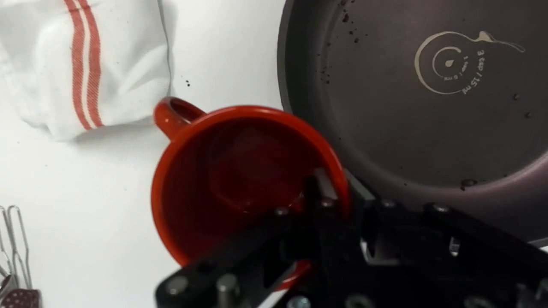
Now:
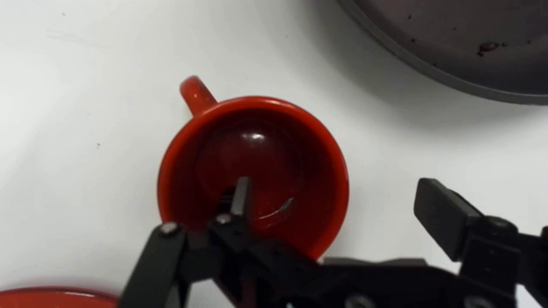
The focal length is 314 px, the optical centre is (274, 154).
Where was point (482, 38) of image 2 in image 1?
[462, 175]
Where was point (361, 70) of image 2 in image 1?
hidden
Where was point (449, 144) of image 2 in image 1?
hidden
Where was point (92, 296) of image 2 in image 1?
out of view
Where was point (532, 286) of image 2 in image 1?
on the gripper
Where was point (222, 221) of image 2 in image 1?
on the gripper
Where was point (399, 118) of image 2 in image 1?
hidden
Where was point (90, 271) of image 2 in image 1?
out of view
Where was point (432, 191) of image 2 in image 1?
on the gripper
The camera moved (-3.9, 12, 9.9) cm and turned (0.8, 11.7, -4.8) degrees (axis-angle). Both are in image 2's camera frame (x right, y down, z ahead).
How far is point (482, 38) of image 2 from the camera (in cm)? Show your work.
Same point in image 1: (462, 175)
Lens distortion: small
Corrected for the turn = (462, 175) rotated by (-0.8, -11.7, 4.8) degrees = (381, 189)
Parallax in y = 189 - 38 = 151 px
Pixels from centre = 189 - 154 = 35 px
Depth = (focal length * move down - pixels from centre * move ahead) / parallax = (314 * 12 - 35 * 9.9) / 151 = (3768 - 346.5) / 151 = 3421.5 / 151 = 22.7 cm
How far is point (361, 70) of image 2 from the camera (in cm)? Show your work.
Same point in image 1: hidden, so can't triangulate
Depth by eye ≈ 22.4 cm
